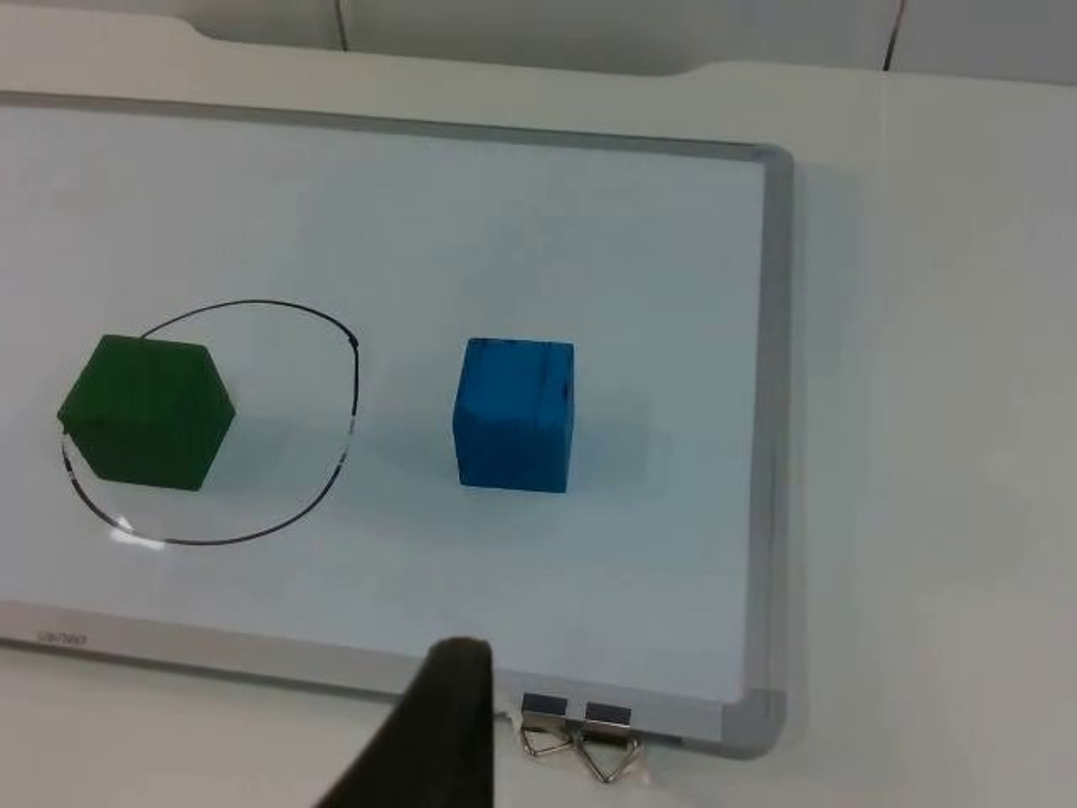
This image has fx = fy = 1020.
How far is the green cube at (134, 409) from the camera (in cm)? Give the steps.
Actual size ≈ 7.2 cm
Edge pixels: (66, 400), (229, 423)
Size in pixels = √((229 - 66)² + (423 - 400)²) = 165 px
Depth = focal length × actual size / size in pixels = 1020 × 7.2 / 165 = 44.5 cm
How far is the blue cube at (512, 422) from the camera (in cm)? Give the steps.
Actual size ≈ 6.6 cm
Edge pixels: (508, 487), (518, 341)
Size in pixels = √((518 - 508)² + (487 - 341)²) = 146 px
Depth = focal length × actual size / size in pixels = 1020 × 6.6 / 146 = 46.1 cm
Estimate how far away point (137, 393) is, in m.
0.445
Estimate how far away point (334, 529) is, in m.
0.458
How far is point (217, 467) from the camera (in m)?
0.481
